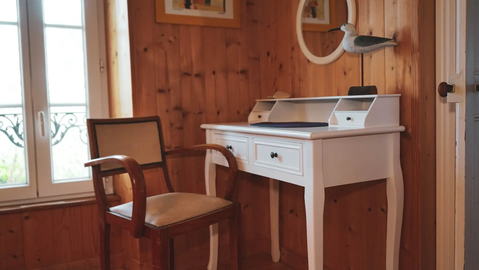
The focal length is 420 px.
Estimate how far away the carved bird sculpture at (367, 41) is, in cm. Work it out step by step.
Opposite edges: (328, 31), (397, 44)
True span ≈ 31.2 cm
Apparent span = √((397 - 328)² + (44 - 31)²) = 70 px
Depth = focal length · true span / apparent span = 420 · 31.2 / 70 = 187.2 cm
